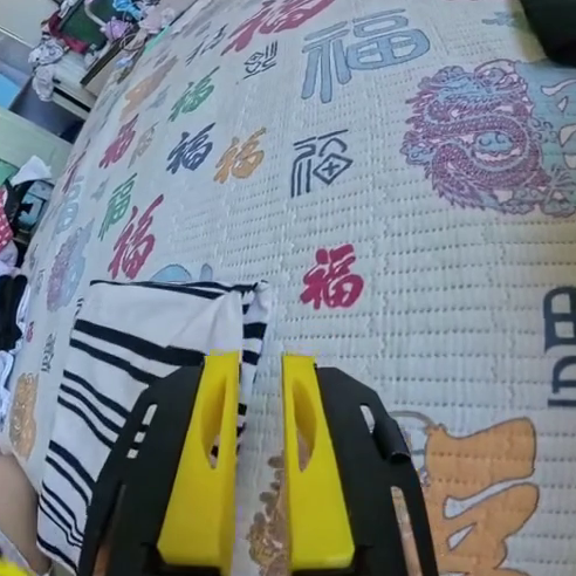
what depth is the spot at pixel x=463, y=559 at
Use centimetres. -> Somewhere near 12.5 centimetres.
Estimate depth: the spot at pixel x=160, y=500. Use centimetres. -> Approximately 5.7 centimetres.
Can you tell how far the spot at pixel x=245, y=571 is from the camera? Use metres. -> About 0.184 metres.
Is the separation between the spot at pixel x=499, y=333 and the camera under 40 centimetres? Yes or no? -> yes
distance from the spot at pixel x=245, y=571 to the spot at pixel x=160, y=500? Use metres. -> About 0.211 metres, straight-line.
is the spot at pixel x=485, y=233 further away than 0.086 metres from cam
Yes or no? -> yes
